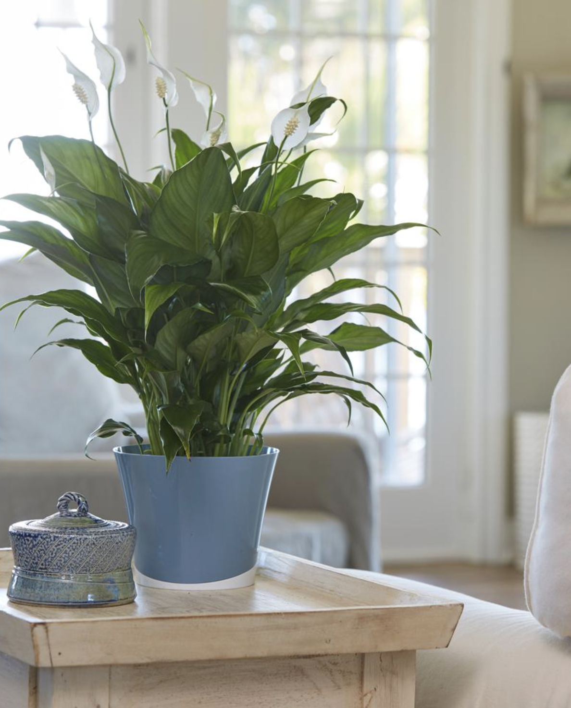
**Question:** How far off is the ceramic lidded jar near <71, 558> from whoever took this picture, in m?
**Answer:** 1.79

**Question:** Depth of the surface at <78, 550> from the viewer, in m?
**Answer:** 1.78

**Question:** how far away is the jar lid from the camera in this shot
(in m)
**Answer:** 1.82

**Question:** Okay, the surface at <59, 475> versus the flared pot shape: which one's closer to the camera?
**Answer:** flared pot shape

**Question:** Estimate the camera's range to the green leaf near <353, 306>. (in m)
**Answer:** 1.95

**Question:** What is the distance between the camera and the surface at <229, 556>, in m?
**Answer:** 1.94

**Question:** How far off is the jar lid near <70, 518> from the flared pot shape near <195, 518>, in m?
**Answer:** 0.17

